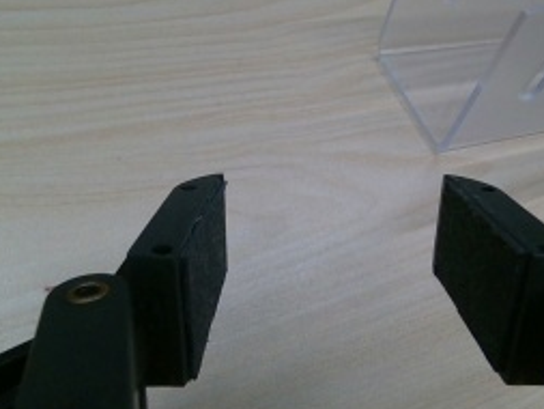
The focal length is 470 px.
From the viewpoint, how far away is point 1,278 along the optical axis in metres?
0.146

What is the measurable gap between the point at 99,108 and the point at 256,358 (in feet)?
0.380

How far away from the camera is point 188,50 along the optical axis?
215 mm

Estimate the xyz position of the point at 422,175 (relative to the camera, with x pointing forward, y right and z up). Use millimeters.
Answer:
(190, 63, 12)

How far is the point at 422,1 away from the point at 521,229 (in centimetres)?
16.2

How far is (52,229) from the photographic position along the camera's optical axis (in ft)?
0.515

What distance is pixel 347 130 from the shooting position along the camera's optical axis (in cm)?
19.9

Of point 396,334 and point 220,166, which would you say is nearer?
point 396,334

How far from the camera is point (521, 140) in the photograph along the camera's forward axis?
0.208 meters

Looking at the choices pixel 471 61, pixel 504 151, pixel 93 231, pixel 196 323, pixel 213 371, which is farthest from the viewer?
pixel 471 61

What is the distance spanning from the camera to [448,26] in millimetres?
227

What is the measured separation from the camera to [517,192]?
191mm

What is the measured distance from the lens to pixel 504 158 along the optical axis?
7.91 inches

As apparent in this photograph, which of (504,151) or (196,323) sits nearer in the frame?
(196,323)

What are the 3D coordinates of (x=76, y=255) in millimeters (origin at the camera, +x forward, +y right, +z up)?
(153, -62, -16)

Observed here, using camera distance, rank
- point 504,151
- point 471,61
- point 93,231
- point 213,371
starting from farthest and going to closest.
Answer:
point 471,61, point 504,151, point 93,231, point 213,371

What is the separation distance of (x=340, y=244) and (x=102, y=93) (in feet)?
0.373

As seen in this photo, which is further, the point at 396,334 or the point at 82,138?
the point at 82,138

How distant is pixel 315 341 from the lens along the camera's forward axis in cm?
14.5

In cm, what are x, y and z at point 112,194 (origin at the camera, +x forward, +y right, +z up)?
(16.7, -5.5, 0.3)

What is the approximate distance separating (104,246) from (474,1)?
19.7 cm

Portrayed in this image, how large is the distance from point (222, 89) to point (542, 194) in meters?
0.145
